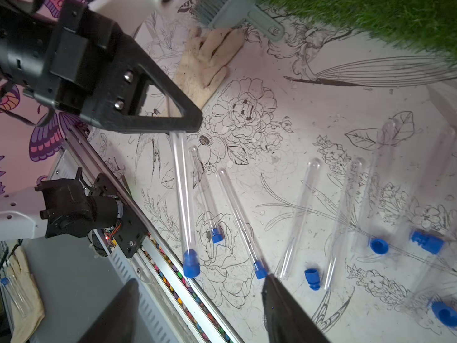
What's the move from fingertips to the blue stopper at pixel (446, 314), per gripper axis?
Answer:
Right 23 centimeters, down 11 centimeters, forward 6 centimeters
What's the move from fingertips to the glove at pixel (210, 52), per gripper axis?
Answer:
Right 1 centimeter, up 10 centimeters, forward 36 centimeters
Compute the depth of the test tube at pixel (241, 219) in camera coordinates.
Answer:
~32 centimeters
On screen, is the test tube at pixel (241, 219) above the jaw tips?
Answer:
Yes
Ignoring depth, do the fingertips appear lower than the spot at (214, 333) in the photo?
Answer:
No
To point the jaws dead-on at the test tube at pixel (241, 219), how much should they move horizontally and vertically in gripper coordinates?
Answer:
Right 6 centimeters, down 12 centimeters
